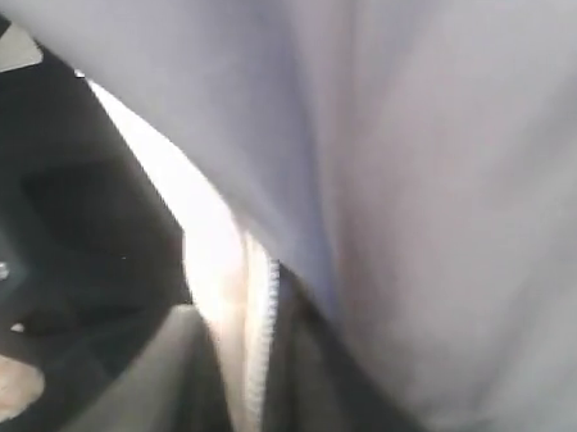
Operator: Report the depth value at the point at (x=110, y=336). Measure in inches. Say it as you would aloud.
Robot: fifteen inches
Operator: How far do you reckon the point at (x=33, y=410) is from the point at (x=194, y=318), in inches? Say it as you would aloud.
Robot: thirteen inches
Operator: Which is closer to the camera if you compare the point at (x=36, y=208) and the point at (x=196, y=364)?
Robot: the point at (x=196, y=364)
